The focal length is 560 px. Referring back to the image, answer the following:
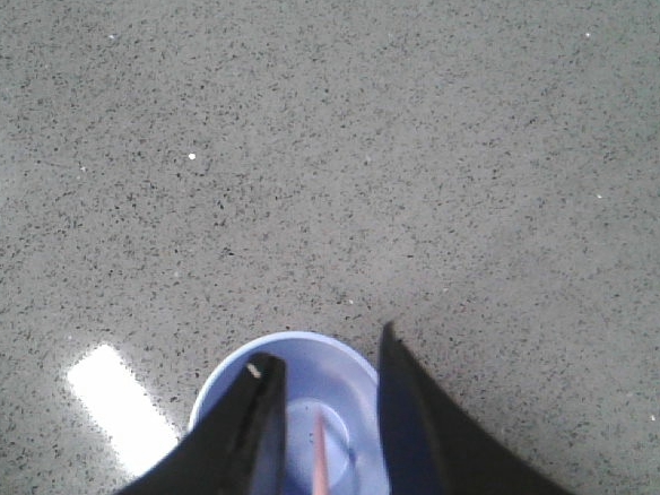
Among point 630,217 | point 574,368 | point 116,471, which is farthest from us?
point 630,217

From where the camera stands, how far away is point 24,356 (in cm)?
32.2

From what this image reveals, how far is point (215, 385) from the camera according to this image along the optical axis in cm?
21.6

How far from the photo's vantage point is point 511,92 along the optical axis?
0.39 metres

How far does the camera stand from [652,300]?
0.34 metres

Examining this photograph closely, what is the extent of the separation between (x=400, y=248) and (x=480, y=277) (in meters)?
0.05

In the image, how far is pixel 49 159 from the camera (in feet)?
1.21

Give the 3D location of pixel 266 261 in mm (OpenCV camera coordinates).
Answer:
(-40, 9, 344)

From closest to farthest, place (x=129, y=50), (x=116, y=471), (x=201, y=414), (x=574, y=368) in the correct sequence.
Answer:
(x=201, y=414)
(x=116, y=471)
(x=574, y=368)
(x=129, y=50)

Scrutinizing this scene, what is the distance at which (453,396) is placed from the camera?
1.039 ft

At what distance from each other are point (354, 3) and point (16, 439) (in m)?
0.36

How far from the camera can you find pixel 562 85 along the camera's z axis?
15.57 inches

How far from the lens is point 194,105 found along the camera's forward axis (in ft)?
1.27

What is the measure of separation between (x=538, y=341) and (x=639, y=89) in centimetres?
20.1

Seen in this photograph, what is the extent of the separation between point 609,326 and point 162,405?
262mm

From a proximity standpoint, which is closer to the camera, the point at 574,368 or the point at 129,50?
the point at 574,368

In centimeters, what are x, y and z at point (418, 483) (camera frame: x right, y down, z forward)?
(1.2, 3.3, 7.9)

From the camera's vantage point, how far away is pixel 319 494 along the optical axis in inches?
8.19

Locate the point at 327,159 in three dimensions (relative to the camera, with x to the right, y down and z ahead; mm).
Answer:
(-2, -59, 371)

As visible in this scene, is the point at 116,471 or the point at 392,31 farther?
the point at 392,31

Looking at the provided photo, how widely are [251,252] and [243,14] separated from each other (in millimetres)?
192

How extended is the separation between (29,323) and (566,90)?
381mm

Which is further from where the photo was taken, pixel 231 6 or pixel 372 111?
pixel 231 6
